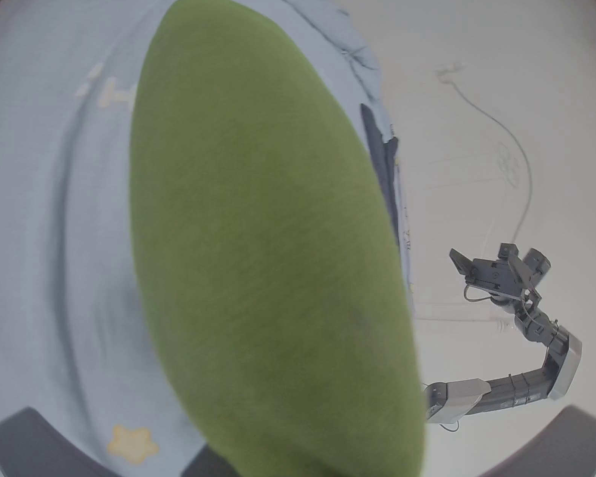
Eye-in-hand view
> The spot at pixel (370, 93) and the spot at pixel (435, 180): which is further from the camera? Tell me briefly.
It would be the spot at pixel (435, 180).
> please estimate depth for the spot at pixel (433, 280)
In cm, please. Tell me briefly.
Roughly 75.1 cm from the viewpoint.
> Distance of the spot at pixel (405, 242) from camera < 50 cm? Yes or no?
no
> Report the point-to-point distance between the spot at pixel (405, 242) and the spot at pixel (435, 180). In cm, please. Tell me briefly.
Estimated: 34.7 cm.
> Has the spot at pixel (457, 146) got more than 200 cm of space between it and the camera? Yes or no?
no
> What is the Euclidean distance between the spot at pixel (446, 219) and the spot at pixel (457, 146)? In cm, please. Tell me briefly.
Straight line: 37.8 cm.
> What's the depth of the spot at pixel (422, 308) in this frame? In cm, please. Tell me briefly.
It's 75.8 cm away.
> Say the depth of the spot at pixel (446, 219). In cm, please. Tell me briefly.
It's about 75.1 cm away.
